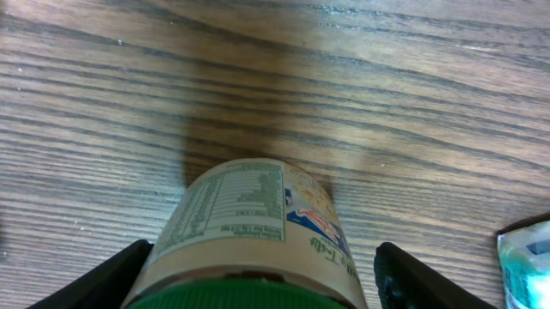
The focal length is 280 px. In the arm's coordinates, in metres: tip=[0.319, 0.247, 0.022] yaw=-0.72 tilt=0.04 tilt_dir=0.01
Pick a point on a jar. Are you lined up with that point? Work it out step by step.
Jar: at (249, 224)
Spot straight below the gripper: (270, 207)
Gap right in the image ≈ -0.006 m
Gap up in the image ≈ 0.025 m (measured in the arm's xy plane; from this camera angle, the point appears below the landing spot)
Image right, in the arm's axes = (cos(yaw), sin(yaw)) = (cos(-0.72), sin(-0.72)) = (0.752, -0.659)
Image up, in the arm's axes = (-sin(yaw), cos(yaw)) = (0.659, 0.752)
Move = gap right · image right + gap up · image up = -0.006 · (0.752, -0.659) + 0.025 · (0.659, 0.752) = (0.012, 0.023) m
New position = tip + move = (0.319, 0.247) + (0.012, 0.023) = (0.331, 0.270) m
Distance to move = √(0.012² + 0.023²) = 0.026 m
Lined up (within 0.02 m)? 0.026 ≥ 0.02, so no
